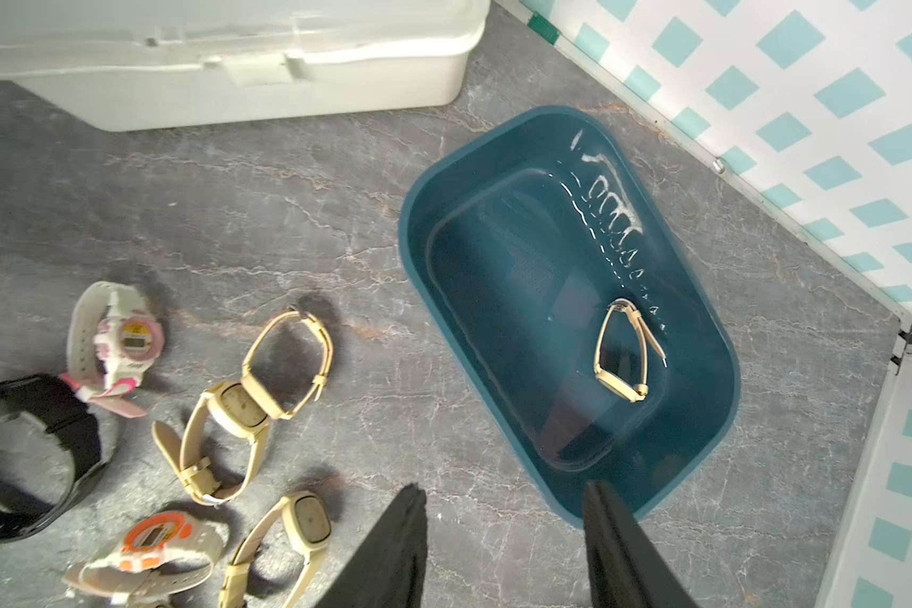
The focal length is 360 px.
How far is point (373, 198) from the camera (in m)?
0.270
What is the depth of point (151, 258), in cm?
23.6
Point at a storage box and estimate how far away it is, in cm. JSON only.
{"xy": [136, 65], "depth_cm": 18.1}
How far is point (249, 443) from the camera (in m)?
0.241
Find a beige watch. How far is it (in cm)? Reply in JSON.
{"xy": [633, 393], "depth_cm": 26.2}
